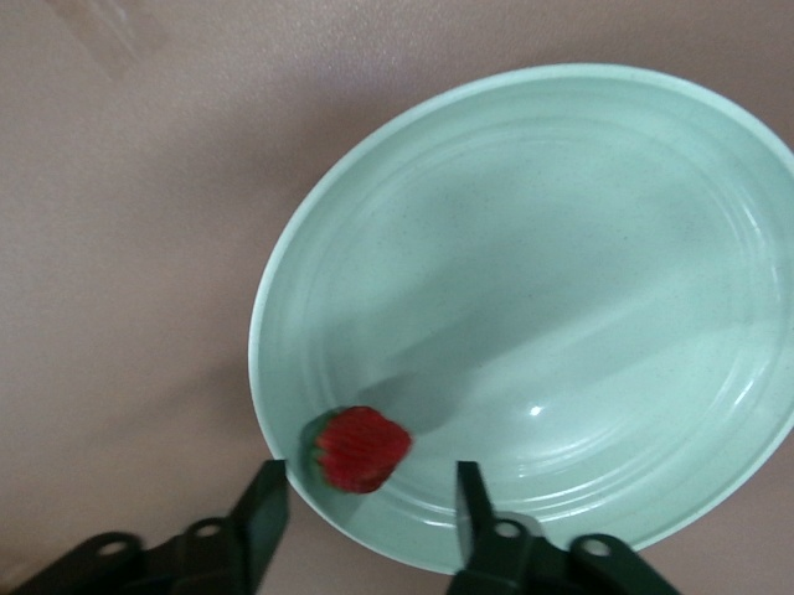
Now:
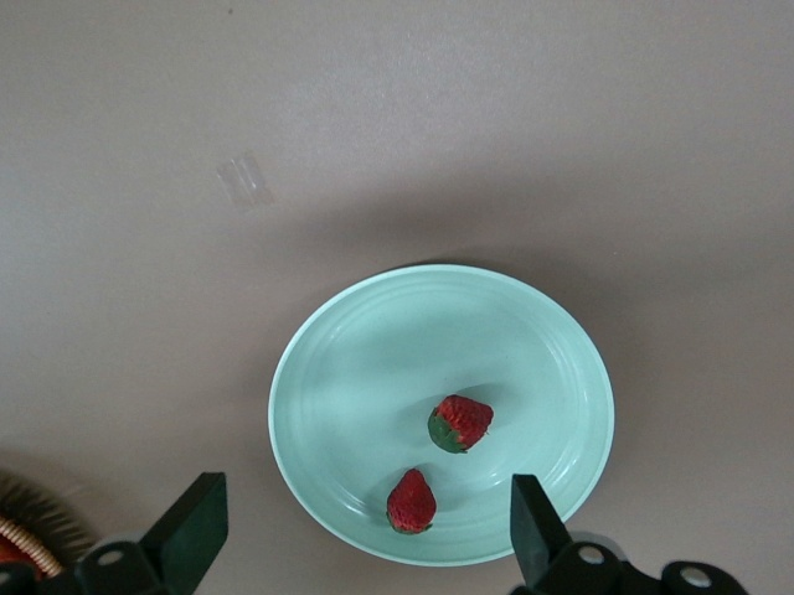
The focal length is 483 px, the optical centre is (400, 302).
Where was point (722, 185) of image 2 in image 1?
out of view
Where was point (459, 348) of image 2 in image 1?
[546, 240]
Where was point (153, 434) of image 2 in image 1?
[99, 475]
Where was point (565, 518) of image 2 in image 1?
[752, 469]
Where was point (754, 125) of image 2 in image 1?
out of view
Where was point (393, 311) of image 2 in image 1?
[426, 199]
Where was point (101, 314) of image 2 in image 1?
out of view
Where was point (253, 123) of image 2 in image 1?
out of view
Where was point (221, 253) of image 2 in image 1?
[106, 162]
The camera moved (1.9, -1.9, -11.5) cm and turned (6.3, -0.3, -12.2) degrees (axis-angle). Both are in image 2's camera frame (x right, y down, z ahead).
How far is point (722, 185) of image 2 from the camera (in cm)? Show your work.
In image 1: out of view, so can't triangulate
Estimated depth ≈ 25.4 cm
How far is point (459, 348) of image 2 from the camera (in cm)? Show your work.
In image 1: (546, 240)
Lens distortion: small
Without the rotation = (546, 240) rotated by (-6.3, 0.3, 12.2) degrees = (552, 325)
Disparity in x = 552 - 459 = 93 px
Pixels from centre = 552 - 400 = 152 px
Depth = (focal length · move right - pixels from centre · move ahead) / disparity = (483 · 1.9 - 152 · (-11.5)) / 93 = (917.7 - (-1748)) / 93 = 2665.7 / 93 = 28.7 cm
